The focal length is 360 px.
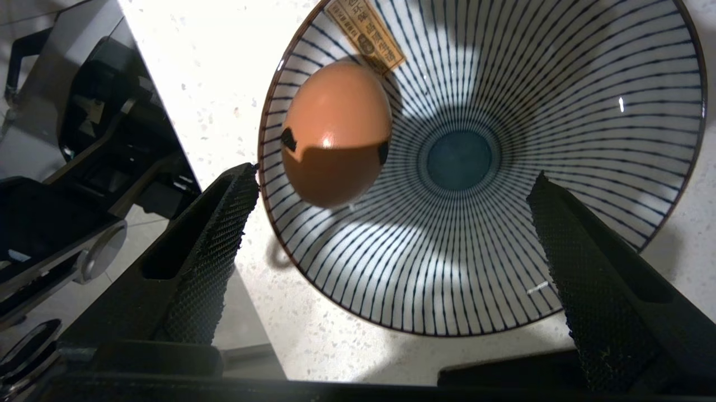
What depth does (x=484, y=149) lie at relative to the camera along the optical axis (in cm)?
17.1

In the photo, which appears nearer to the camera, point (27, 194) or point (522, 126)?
point (522, 126)

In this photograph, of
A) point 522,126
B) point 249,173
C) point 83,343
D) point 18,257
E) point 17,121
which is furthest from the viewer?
point 17,121

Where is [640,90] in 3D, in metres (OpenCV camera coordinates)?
(0.118, -0.048, 0.148)

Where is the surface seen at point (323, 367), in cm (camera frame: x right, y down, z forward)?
(-2.4, 11.1, 24.5)

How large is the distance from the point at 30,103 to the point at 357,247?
101.0cm

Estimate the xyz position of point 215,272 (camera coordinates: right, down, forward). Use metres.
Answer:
(-0.038, 0.018, 0.095)

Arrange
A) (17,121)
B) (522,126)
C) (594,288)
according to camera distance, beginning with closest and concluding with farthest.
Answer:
(594,288) → (522,126) → (17,121)

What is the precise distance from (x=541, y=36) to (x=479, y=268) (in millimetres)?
114

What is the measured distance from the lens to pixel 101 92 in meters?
0.803

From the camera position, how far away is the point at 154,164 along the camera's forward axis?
2.541ft

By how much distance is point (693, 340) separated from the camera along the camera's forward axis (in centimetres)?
6.7

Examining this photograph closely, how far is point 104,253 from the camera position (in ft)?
2.161

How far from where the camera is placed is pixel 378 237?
0.618 feet

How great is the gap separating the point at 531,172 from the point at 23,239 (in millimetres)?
721

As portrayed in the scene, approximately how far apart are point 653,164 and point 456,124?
88 millimetres

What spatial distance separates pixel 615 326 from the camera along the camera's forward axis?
0.079 meters

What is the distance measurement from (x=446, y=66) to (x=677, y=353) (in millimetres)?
126

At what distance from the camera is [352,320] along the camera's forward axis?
22.7cm

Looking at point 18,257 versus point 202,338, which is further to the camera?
point 18,257

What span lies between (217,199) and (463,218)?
0.125 m

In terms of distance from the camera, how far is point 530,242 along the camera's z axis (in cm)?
18.5

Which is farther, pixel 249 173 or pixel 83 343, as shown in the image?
pixel 249 173
